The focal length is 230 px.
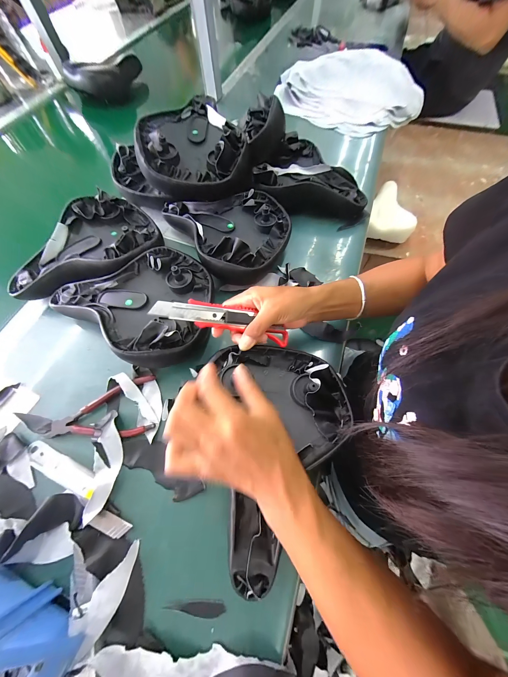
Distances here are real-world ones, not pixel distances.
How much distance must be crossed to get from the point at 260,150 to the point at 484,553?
1.950 ft

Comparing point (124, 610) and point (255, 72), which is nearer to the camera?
point (124, 610)

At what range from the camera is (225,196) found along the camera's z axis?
411mm

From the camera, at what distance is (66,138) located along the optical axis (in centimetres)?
90.9

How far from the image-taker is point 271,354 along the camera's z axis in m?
0.307

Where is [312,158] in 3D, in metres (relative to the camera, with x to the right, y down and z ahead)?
(0.124, -0.385, 0.484)

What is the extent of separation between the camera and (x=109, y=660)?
21.0 centimetres

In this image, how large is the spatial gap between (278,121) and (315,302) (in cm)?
40.5

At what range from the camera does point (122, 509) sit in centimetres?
27.0

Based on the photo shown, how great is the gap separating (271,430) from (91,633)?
0.267 metres

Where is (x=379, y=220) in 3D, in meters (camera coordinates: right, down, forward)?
(0.375, -0.354, 0.676)

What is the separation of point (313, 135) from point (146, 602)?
998 mm

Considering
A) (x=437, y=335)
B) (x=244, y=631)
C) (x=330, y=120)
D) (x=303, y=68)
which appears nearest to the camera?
(x=437, y=335)

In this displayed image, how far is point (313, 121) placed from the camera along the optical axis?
64.8 centimetres

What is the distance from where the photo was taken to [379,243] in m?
0.713

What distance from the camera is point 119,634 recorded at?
0.744ft

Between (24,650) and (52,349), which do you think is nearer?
(24,650)

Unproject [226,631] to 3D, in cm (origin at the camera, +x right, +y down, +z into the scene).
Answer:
(-2.8, 29.5, 22.8)

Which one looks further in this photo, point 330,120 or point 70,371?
point 330,120

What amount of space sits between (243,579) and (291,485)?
0.398 feet

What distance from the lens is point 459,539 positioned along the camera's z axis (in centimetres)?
11.7

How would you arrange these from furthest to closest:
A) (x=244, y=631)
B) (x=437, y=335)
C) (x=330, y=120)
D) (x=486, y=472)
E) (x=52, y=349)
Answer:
(x=330, y=120)
(x=52, y=349)
(x=244, y=631)
(x=437, y=335)
(x=486, y=472)

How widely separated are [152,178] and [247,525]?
0.519 meters
